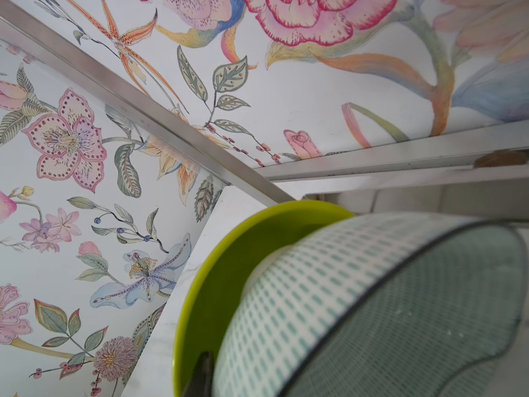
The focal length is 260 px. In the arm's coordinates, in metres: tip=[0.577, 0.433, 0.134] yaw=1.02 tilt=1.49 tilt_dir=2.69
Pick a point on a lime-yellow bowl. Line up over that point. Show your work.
Lime-yellow bowl: at (220, 269)
Going straight down, the gripper lands at: (226, 366)
Error right in the image ≈ 0.018 m (measured in the arm's xy plane; from this camera angle, the point appears left of the landing spot)
Error up in the image ≈ 0.022 m
Image right, in the arm's axes = (cos(yaw), sin(yaw)) = (cos(1.02), sin(1.02)) = (0.523, 0.852)
Image up, in the arm's axes = (-sin(yaw), cos(yaw)) = (-0.852, 0.523)
Move = error right × image right + error up × image up = 0.018 × (0.523, 0.852) + 0.022 × (-0.852, 0.523) = (-0.009, 0.027) m
Goal = tip + move = (0.577, 0.433) + (-0.009, 0.027) = (0.568, 0.460) m
Distance to move = √((-0.009)² + 0.027²) = 0.028 m
Already lined up (within 0.02 m)? 0.028 ≥ 0.02, so no
